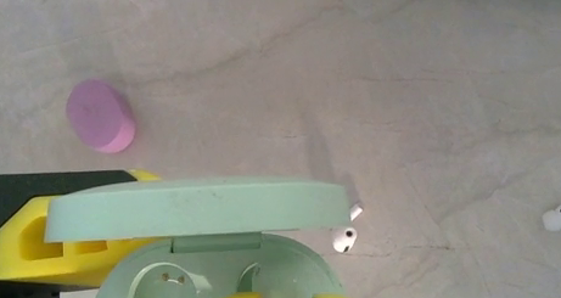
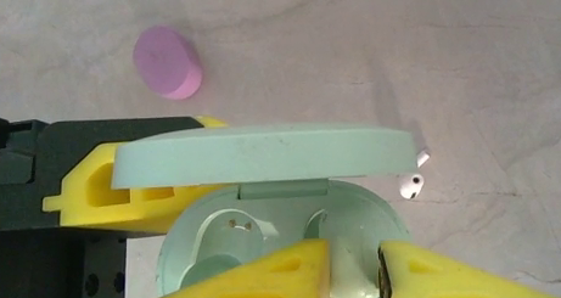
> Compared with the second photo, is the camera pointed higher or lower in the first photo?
higher
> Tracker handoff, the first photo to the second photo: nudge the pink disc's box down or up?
up
